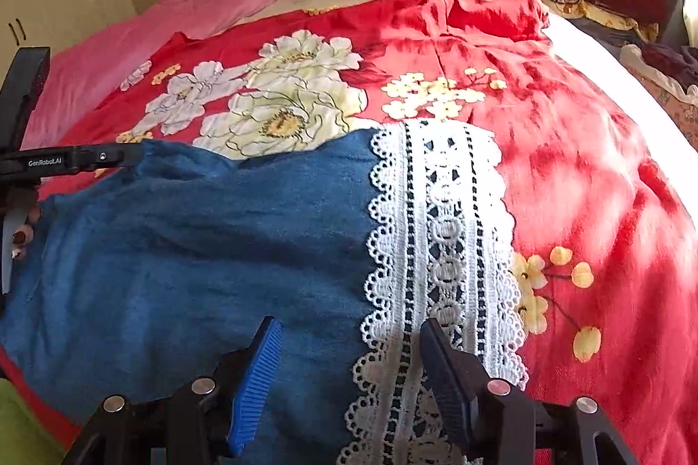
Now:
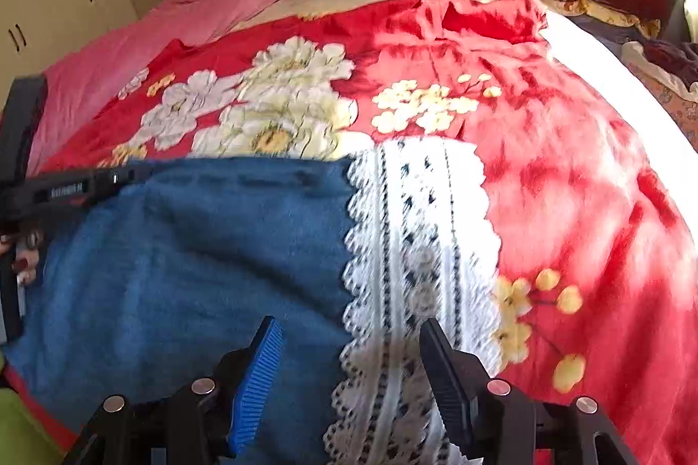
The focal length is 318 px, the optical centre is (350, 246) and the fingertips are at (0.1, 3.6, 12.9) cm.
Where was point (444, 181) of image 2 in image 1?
[467, 160]
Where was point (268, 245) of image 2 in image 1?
[284, 219]
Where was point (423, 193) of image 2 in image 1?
[447, 169]
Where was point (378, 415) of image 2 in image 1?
[402, 390]
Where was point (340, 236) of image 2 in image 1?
[363, 204]
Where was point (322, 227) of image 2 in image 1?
[344, 197]
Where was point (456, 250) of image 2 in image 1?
[478, 224]
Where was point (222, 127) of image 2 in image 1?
[231, 114]
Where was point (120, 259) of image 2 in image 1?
[124, 241]
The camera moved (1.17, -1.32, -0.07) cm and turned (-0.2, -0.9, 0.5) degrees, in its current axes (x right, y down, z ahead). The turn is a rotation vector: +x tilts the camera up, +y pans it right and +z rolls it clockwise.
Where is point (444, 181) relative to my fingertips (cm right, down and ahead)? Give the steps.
Match in image 1: (467, 160)
Lens distortion: too large to triangulate
Depth by eye: about 15.6 cm
Right of the camera: about 4.9 cm
Down from the camera: about -3.3 cm
Offset = (right, down, depth) - fingertips = (4.9, -3.3, 15.6) - (0.1, 3.6, 12.9) = (4.8, -6.9, 2.7) cm
Between the fingers? no
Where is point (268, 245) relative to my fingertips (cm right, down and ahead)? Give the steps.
Match in image 1: (284, 219)
Lens distortion: small
Corrected for the turn = (284, 219) rotated by (0.2, 0.9, -0.5) degrees = (289, 219)
Disparity in y = 219 - 245 = -26 px
Pixels from centre = 219 - 246 = -27 px
Depth = (focal length * move down - pixels from centre * move ahead) / disparity = (318 * (-1.32) - (-27) * (-0.07)) / (-26) = (-419.76 - 1.89) / (-26) = -421.65 / (-26) = 16.2 cm
Right of the camera = (x - centre x) * depth / focal length = (268 - 350) * 16.2 / 318 = -4.2 cm
Down from the camera = (y - centre y) * depth / focal length = (245 - 246) * 16.2 / 318 = -0.1 cm
Offset = (right, down, depth) - fingertips = (-4.2, -0.1, 16.2) - (0.1, 3.6, 12.9) = (-4.3, -3.7, 3.3) cm
Between the fingers? no
